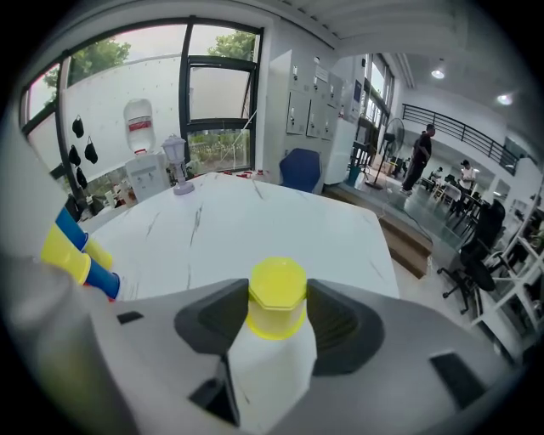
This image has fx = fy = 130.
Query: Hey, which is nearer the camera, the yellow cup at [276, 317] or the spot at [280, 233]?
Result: yellow cup at [276, 317]
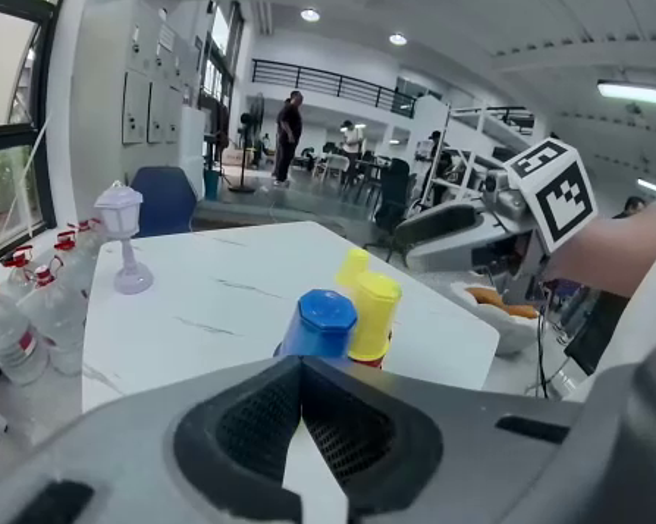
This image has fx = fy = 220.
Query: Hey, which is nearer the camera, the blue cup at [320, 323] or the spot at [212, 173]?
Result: blue cup at [320, 323]
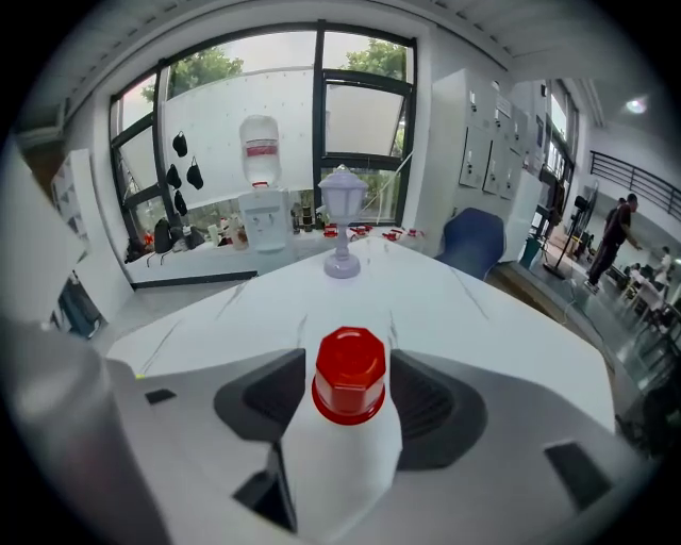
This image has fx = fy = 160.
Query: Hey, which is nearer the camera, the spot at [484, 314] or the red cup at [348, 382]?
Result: red cup at [348, 382]
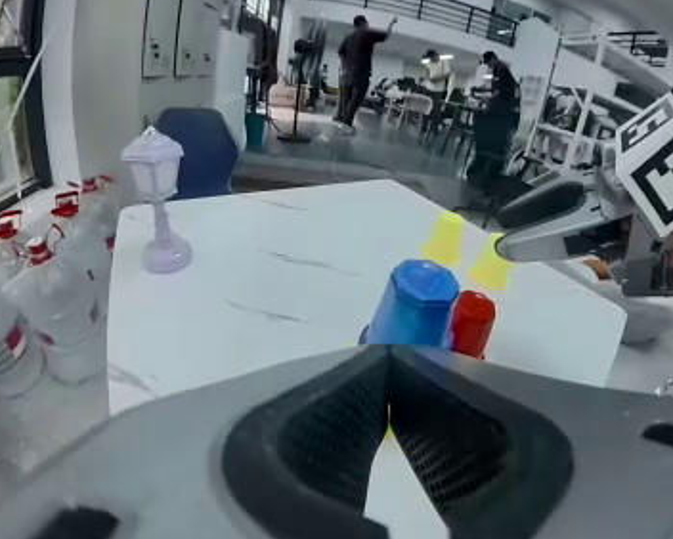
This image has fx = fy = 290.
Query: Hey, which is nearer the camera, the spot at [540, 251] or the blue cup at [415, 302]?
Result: blue cup at [415, 302]
